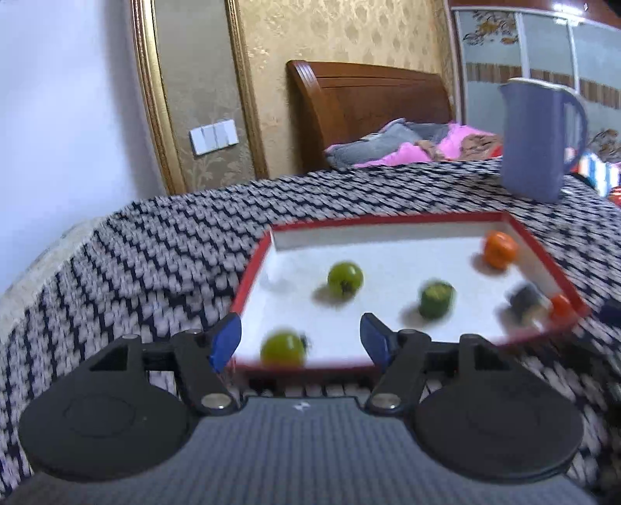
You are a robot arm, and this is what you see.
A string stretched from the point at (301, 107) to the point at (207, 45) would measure 499 millimeters.
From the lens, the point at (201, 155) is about 907 millimeters away.
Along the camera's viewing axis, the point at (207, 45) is 780 millimeters out.
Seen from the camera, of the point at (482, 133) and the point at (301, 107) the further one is the point at (482, 133).
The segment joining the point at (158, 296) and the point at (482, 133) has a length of 2180 millimeters.
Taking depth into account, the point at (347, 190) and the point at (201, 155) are 610 millimeters apart.
